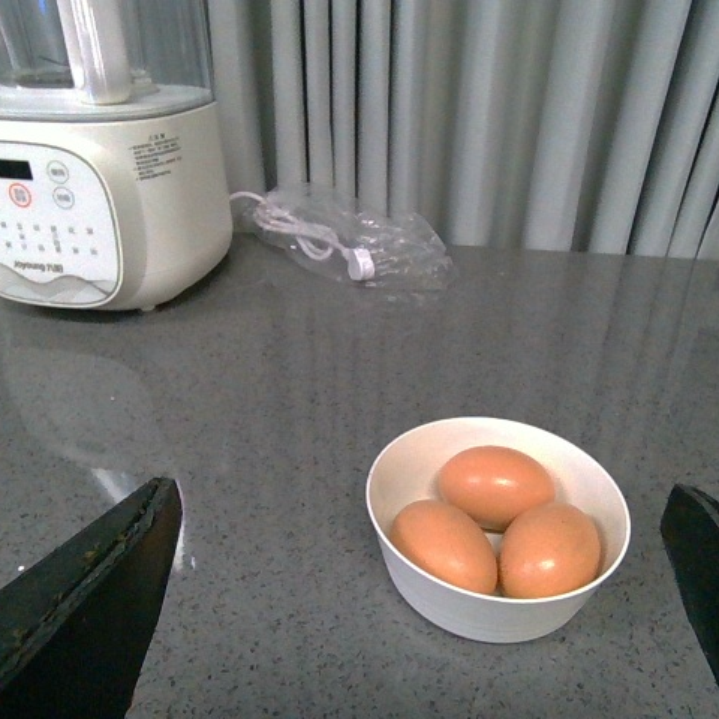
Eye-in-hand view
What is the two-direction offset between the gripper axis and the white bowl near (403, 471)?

The alignment correction needed for the white bowl near (403, 471) in the tool frame is 1.2 centimeters to the right and 12.9 centimeters down.

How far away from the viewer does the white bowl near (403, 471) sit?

The depth at the white bowl is 30.4 centimeters.

